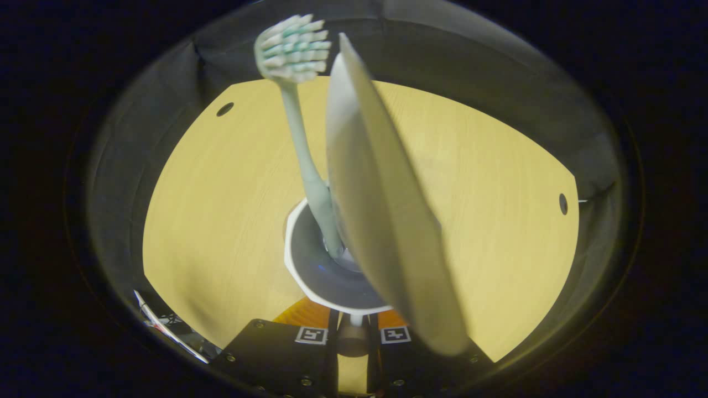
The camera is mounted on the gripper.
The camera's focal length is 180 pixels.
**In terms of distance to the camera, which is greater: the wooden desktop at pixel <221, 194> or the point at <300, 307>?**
The wooden desktop at pixel <221, 194>

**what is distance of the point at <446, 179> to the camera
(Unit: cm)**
About 23.8 cm

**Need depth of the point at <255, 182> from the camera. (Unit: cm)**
About 25.2 cm

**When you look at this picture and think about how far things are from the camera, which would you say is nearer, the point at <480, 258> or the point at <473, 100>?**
The point at <480, 258>

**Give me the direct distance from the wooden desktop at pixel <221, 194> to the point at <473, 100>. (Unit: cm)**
About 56.1 cm

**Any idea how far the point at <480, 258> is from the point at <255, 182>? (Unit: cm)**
About 37.1 cm

